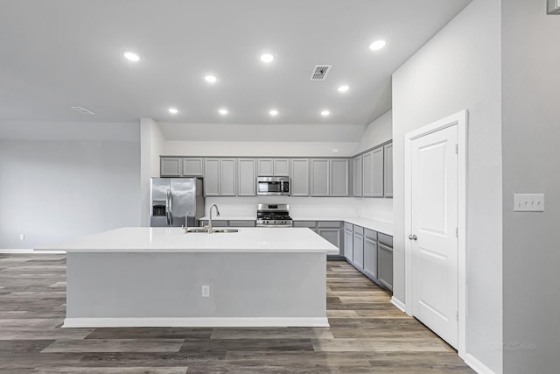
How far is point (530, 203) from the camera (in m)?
1.965
